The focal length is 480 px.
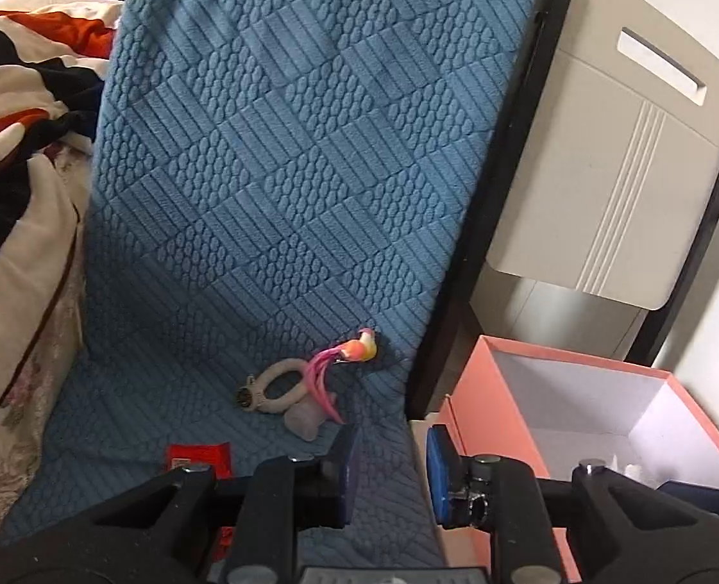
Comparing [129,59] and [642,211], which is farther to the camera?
[642,211]

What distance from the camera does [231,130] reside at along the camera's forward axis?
1.287 feet

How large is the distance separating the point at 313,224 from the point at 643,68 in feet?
1.263

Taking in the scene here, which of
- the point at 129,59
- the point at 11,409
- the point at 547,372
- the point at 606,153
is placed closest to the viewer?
the point at 11,409

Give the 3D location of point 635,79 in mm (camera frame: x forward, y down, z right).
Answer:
(410, -232, 284)

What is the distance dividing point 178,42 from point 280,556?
41.0 centimetres

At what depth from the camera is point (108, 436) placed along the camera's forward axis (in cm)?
37.7

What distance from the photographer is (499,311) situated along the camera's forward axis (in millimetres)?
1314

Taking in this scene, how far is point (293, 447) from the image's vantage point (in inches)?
17.08

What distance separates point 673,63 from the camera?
41.4 centimetres

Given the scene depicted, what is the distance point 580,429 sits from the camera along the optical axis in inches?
22.16

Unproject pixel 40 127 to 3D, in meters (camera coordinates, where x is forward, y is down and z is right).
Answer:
(0.406, -0.179, -0.340)

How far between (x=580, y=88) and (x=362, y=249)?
272 millimetres

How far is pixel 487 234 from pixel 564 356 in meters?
0.174

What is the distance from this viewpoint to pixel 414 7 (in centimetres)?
36.3

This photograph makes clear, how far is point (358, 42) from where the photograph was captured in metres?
0.373

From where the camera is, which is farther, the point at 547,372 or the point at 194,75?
the point at 547,372

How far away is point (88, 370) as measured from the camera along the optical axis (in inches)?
16.96

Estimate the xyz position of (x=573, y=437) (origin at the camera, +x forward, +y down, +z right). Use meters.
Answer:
(0.552, 0.185, 0.274)

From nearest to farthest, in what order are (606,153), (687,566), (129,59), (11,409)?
(687,566), (11,409), (129,59), (606,153)

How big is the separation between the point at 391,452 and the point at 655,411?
0.378 metres

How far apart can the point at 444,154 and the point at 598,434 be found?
0.427m
